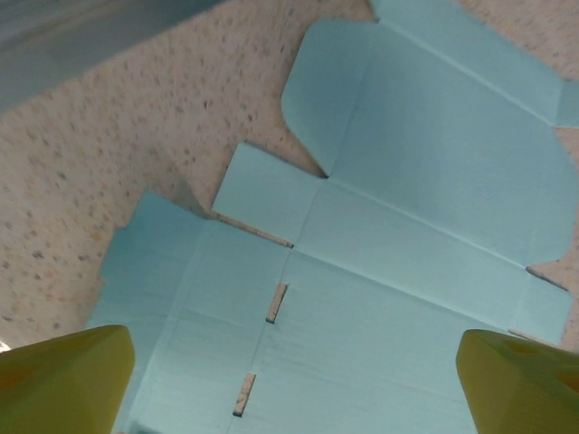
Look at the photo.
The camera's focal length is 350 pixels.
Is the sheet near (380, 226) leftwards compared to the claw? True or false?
false
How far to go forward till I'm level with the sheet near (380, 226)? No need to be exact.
It's 10 centimeters.
